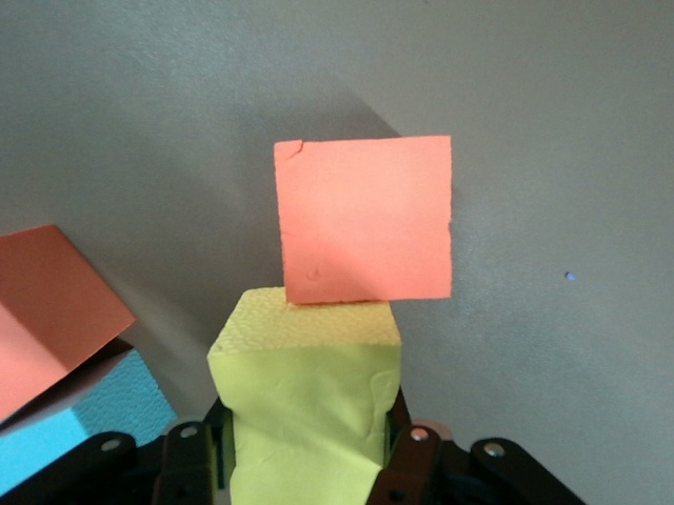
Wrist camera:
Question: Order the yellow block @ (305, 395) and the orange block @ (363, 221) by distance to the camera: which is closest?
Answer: the yellow block

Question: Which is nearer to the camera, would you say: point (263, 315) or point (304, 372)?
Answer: point (304, 372)

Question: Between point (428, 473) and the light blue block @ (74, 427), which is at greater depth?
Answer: the light blue block @ (74, 427)

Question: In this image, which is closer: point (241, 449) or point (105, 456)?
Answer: point (105, 456)

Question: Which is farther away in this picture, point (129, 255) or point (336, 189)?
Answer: point (129, 255)

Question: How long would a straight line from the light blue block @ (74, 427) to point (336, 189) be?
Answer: 0.140 metres

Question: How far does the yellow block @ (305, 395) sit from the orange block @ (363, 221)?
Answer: 0.062 metres

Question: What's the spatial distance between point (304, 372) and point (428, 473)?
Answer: 0.046 metres

